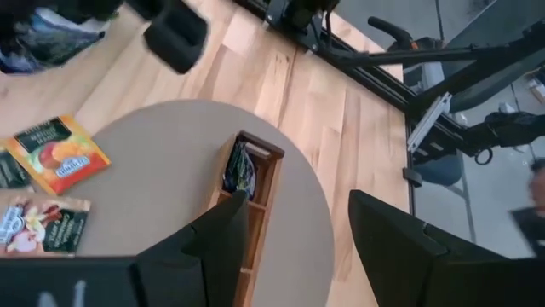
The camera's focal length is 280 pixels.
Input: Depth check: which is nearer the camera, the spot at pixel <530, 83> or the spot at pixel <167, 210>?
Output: The spot at pixel <167, 210>
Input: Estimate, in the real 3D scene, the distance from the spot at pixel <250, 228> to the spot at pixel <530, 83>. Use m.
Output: Approximately 5.571 metres
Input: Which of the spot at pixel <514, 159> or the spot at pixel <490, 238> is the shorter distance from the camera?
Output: The spot at pixel <490, 238>
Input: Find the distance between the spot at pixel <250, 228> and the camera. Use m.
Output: Approximately 0.368 metres
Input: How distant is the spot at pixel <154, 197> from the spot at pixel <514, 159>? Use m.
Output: Approximately 3.832 metres
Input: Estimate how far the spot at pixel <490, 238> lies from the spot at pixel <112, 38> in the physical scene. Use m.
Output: Approximately 2.792 metres
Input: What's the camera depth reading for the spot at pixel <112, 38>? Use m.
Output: Approximately 0.382 metres
